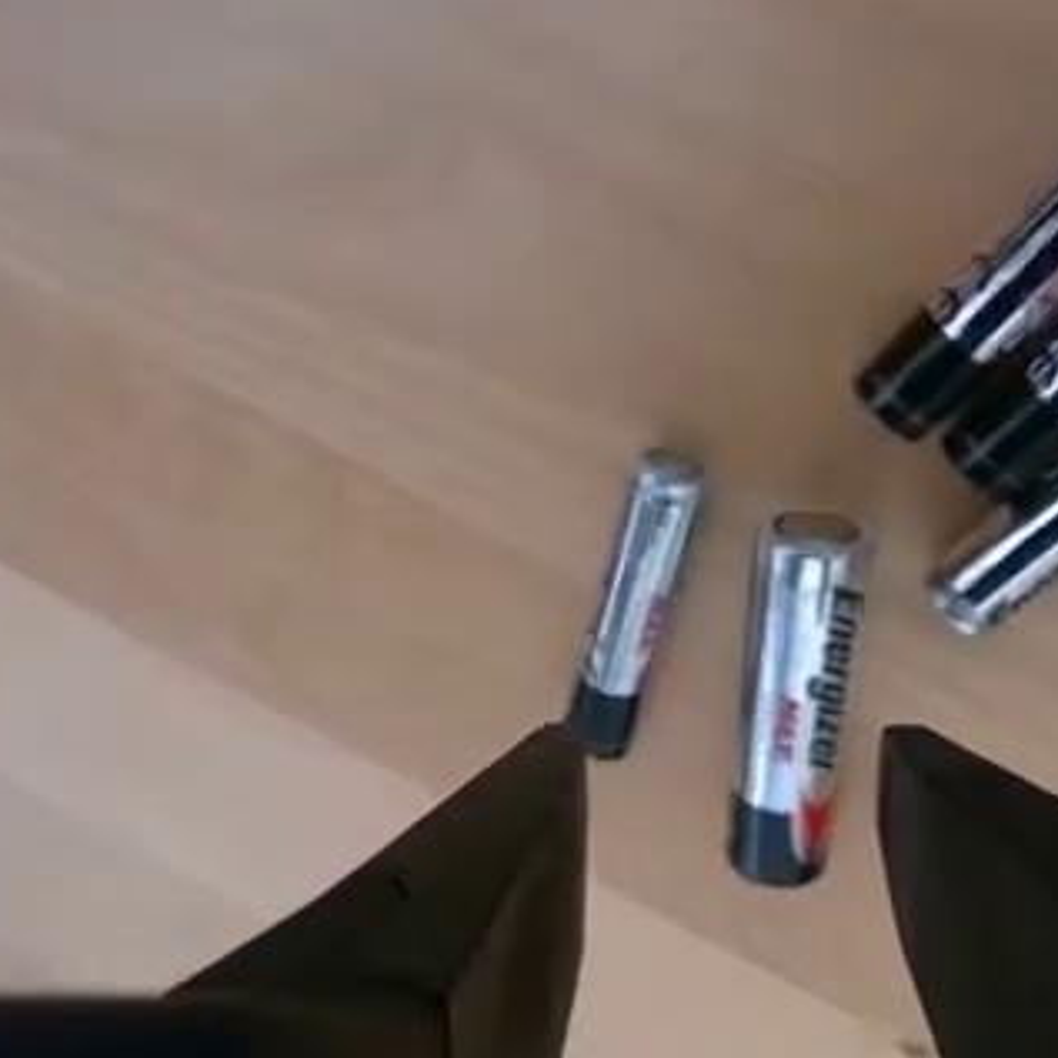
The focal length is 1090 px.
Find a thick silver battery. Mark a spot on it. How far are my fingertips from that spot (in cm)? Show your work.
Where the fingertips would meet: at (760, 767), depth: about 11.0 cm
Thick silver battery: at (802, 692), depth: about 12.8 cm
Ahead = object depth - fingertip depth = 12.8 - 11.0 = 1.8 cm
Right of the fingertips: about 0.7 cm
Down from the fingertips: about -0.6 cm
Distance = sqrt(ahead^2 + right^2 + down^2) = sqrt(1.8^2 + 0.7^2 + (-0.6)^2) = 2.0 cm
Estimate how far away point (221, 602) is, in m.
0.161
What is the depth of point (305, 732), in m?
0.167
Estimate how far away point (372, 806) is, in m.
0.170
